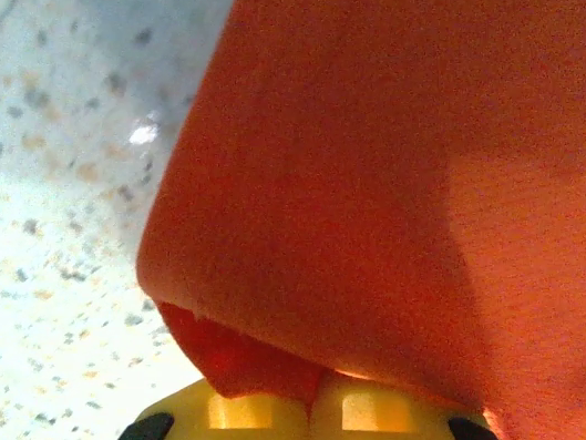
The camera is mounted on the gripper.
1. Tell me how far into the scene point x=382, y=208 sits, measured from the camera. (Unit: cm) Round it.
7 cm
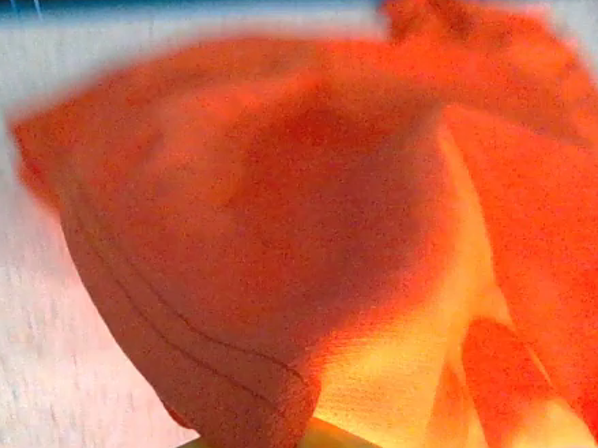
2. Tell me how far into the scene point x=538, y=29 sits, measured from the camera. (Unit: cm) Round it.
55 cm
